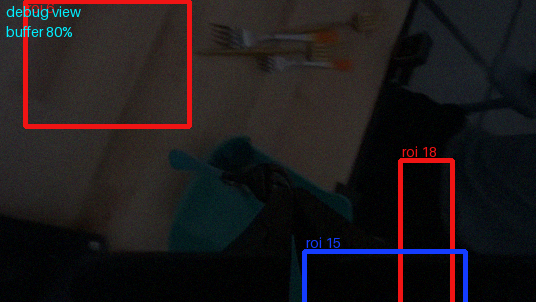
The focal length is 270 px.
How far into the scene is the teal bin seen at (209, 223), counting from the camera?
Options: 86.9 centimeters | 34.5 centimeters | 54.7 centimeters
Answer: 34.5 centimeters
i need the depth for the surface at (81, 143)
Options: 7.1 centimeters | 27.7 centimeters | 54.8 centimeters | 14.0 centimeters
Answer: 27.7 centimeters
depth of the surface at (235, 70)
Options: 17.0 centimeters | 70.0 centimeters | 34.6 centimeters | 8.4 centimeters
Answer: 34.6 centimeters
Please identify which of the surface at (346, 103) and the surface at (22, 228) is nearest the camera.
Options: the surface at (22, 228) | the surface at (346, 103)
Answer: the surface at (22, 228)
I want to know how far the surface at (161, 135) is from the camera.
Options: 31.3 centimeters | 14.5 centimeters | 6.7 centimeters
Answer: 31.3 centimeters
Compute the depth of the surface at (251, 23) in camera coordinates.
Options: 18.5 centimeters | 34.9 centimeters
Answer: 34.9 centimeters
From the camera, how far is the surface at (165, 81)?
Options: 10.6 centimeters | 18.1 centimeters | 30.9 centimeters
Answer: 30.9 centimeters
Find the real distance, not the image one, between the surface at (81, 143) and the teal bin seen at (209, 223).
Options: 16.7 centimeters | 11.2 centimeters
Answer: 16.7 centimeters
